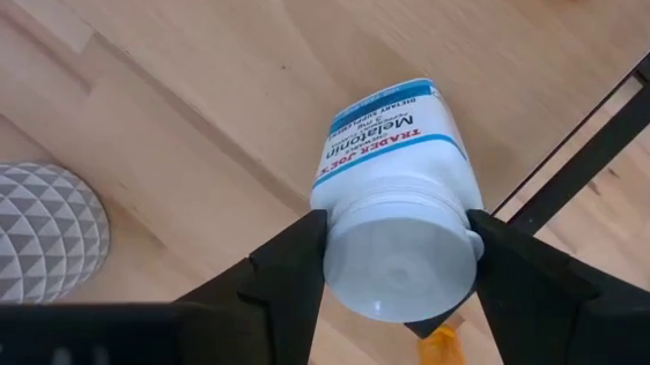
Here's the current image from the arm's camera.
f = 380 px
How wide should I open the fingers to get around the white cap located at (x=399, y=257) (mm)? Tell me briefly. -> Maybe 36 mm.
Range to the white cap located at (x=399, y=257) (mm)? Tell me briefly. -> The white cap located at (x=399, y=257) sits about 90 mm away.
